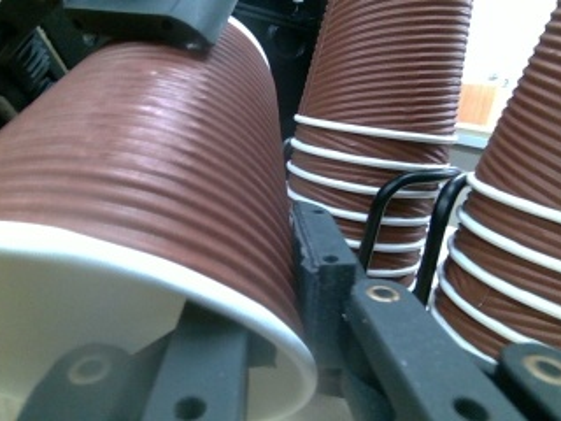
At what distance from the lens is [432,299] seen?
0.574ft

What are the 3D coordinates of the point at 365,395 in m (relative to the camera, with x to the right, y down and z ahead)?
(0.015, 0.033, 0.070)

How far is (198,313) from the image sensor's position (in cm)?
6.7

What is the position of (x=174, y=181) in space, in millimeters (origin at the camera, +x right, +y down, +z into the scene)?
(-19, -5, 66)

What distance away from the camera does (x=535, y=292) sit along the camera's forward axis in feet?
0.434

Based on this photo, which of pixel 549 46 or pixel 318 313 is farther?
pixel 549 46

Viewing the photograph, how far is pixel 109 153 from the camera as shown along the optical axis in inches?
2.49

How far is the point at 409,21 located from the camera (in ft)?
0.583

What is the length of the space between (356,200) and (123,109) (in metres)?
0.139

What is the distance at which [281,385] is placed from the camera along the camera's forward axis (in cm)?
8.2

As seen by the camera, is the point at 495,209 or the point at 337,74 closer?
the point at 495,209

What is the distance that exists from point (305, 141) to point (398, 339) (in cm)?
15.7

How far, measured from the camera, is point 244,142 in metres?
0.089

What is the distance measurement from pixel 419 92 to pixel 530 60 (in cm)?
4.6

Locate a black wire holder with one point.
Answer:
(402, 218)

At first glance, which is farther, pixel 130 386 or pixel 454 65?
pixel 454 65

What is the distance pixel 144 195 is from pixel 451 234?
5.85 inches

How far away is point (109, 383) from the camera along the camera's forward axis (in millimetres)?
52
